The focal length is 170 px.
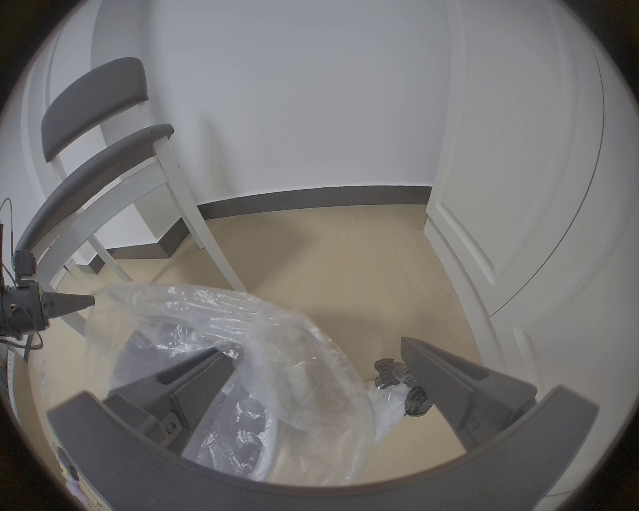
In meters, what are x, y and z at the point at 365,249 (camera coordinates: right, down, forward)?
(0.151, -0.023, 0.555)

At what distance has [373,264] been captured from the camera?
1.661 feet

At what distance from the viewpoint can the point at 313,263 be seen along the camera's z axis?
530mm

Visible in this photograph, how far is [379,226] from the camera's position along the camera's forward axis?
638mm

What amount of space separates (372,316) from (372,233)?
325 mm

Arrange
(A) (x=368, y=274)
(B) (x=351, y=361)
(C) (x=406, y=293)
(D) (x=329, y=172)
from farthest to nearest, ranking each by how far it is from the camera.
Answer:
(D) (x=329, y=172) > (A) (x=368, y=274) > (C) (x=406, y=293) > (B) (x=351, y=361)

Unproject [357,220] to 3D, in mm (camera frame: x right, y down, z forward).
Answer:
(154, -142, 675)

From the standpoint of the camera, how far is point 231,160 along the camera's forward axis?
61.7 centimetres

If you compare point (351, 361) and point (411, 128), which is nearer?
point (351, 361)

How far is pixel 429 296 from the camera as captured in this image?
406 mm

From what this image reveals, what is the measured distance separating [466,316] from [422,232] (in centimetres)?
34.8

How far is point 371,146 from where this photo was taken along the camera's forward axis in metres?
0.576

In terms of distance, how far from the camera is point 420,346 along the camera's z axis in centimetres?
7.6

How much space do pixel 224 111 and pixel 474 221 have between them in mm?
859

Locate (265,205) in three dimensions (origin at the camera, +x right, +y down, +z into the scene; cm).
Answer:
(-25.4, -23.8, 77.1)

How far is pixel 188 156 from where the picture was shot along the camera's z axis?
1.918ft

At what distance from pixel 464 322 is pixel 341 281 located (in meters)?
0.346

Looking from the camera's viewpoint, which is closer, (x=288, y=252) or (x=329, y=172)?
(x=288, y=252)

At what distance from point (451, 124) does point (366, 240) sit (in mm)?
435

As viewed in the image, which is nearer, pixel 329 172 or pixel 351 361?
pixel 351 361

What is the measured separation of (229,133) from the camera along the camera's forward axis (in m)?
0.538

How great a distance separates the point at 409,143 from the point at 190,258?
3.234 ft

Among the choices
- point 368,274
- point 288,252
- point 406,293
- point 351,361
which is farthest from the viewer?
point 288,252
